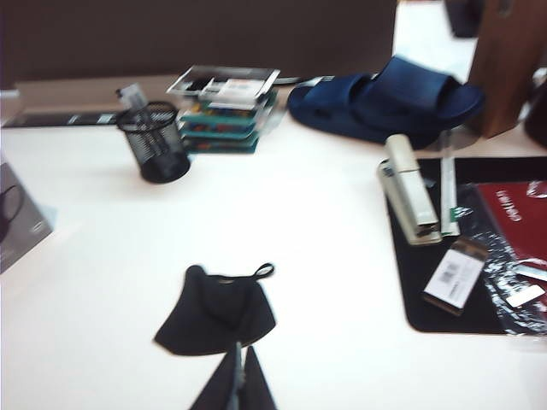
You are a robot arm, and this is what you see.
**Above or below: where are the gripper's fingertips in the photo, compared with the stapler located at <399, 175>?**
In the photo, the gripper's fingertips are below the stapler located at <399, 175>.

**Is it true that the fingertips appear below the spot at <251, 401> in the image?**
No.

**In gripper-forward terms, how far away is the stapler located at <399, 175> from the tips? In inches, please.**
Around 15.0 in forward.

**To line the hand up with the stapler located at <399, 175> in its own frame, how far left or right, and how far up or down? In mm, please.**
Shift 155 mm right and 146 mm down.

